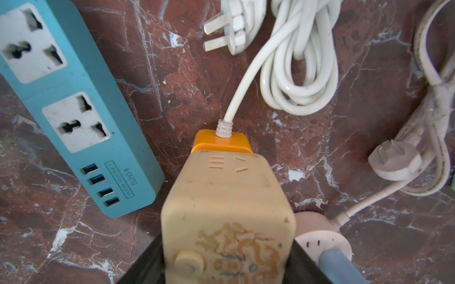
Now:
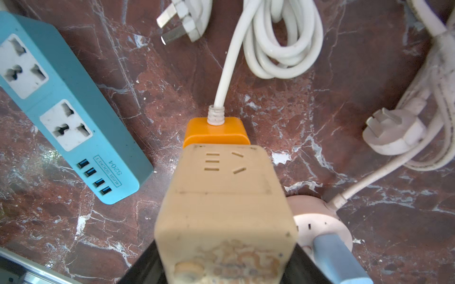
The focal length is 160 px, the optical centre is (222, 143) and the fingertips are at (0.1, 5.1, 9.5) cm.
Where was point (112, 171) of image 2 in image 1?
[125, 180]
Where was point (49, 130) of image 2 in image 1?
[52, 125]
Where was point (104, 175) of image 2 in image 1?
[114, 183]
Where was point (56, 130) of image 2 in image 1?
[61, 126]
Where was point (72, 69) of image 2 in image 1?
[92, 58]
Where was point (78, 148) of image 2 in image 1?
[88, 151]
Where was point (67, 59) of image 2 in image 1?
[87, 44]
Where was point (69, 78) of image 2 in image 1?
[91, 67]
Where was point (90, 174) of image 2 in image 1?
[95, 182]
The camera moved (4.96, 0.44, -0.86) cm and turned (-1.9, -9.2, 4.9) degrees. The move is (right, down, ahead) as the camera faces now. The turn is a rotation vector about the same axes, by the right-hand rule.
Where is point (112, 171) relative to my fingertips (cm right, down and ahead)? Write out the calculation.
Same point in image 1: (125, 180)
Lens distortion: small
Without the rotation = (125, 180) rotated by (1.9, 9.2, -4.9) degrees = (161, 178)
Parallax in x = 161 - 112 = 49 px
Pixels from centre = 161 - 222 = -61 px
Depth = (focal length * move right - pixels from centre * move ahead) / parallax = (160 * 4.96 - (-61) * (-0.86)) / 49 = (793.6 - 52.46) / 49 = 741.14 / 49 = 15.1 cm
Right of the camera = (x - centre x) * depth / focal length = (112 - 222) * 15.1 / 160 = -10.4 cm
Down from the camera = (y - centre y) * depth / focal length = (171 - 143) * 15.1 / 160 = 2.6 cm
Offset = (right, down, depth) - fingertips = (-10.4, 2.6, 15.1) - (0.1, 5.1, 9.5) = (-10.5, -2.5, 5.6) cm
Between the fingers? no
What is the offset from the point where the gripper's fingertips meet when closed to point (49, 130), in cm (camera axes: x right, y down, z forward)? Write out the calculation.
Same point in image 1: (52, 125)
Lens distortion: small
Without the rotation = (52, 125) rotated by (1.9, 9.2, -4.9) degrees = (98, 134)
Parallax in x = 98 - 49 = 49 px
Pixels from centre = 98 - 222 = -124 px
Depth = (focal length * move right - pixels from centre * move ahead) / parallax = (160 * 4.96 - (-124) * (-0.86)) / 49 = (793.6 - 106.64) / 49 = 686.96 / 49 = 14.0 cm
Right of the camera = (x - centre x) * depth / focal length = (49 - 222) * 14.0 / 160 = -15.1 cm
Down from the camera = (y - centre y) * depth / focal length = (130 - 143) * 14.0 / 160 = -1.1 cm
Offset = (right, down, depth) - fingertips = (-15.1, -1.1, 14.0) - (0.1, 5.1, 9.5) = (-15.2, -6.2, 4.5) cm
Between the fingers? no
